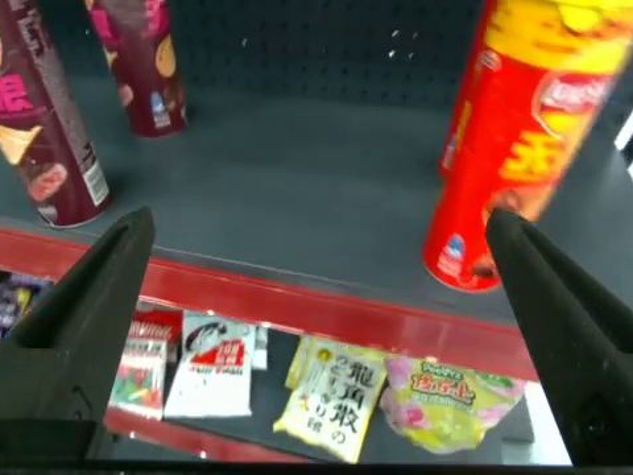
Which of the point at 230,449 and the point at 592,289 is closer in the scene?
the point at 592,289

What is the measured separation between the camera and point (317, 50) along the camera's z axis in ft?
1.543

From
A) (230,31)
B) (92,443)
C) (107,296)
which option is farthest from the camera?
(230,31)

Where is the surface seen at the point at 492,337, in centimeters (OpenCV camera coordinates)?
(12.2, 7.0, 31.1)

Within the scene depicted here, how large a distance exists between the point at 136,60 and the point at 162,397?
51.7cm

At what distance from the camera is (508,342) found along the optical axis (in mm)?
309

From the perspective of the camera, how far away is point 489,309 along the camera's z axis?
31.8 cm

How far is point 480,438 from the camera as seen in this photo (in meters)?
0.638

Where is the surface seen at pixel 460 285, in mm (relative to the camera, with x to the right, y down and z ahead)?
(105, 36, 324)

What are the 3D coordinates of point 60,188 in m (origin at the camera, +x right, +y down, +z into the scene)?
(-0.210, -0.040, 0.341)

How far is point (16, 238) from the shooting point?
36.8 cm

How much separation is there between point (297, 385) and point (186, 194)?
1.334ft

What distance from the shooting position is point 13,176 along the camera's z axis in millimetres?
425

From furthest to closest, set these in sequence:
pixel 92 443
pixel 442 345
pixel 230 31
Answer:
pixel 230 31, pixel 442 345, pixel 92 443

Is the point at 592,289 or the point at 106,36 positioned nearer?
the point at 592,289

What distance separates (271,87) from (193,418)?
507 millimetres

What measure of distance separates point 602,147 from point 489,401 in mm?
319

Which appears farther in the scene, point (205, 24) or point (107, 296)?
point (205, 24)

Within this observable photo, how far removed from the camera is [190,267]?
0.346m

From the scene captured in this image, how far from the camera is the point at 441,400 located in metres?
0.583

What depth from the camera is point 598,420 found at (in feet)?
0.275

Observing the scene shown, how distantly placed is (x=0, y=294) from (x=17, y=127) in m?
0.661

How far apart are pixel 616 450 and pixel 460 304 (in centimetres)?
24.9
